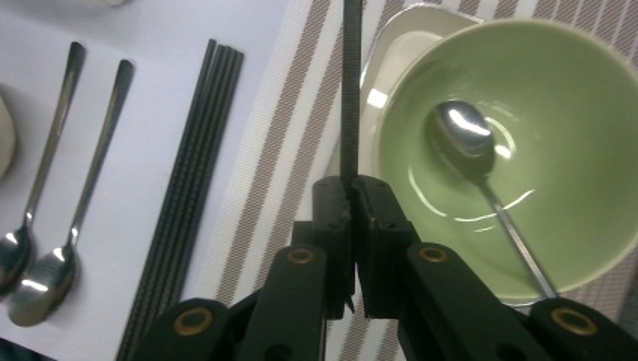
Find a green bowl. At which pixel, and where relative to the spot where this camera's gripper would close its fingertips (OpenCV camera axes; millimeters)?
(519, 142), offset (110, -30, 79)

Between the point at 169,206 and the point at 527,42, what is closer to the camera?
the point at 527,42

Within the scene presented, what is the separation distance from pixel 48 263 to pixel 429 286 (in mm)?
255

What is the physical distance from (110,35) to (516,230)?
0.283m

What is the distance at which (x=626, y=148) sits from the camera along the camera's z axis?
14.8cm

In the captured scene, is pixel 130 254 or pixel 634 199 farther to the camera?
pixel 130 254

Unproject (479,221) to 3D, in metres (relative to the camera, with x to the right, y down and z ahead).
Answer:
(0.095, 0.024, 0.193)

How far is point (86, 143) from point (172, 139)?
6.1 centimetres

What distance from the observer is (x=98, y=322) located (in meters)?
0.224

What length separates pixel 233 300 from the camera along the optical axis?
0.218 m

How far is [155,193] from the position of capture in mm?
220

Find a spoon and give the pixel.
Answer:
(471, 154)

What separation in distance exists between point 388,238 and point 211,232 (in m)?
0.170

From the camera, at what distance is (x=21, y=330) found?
22.8 cm

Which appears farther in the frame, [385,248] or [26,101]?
[26,101]

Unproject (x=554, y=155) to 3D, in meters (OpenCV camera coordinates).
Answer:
(0.132, -0.014, 0.182)

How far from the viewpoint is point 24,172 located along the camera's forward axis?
0.742 ft

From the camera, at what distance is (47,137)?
8.85 inches

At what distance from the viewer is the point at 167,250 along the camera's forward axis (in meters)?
0.218
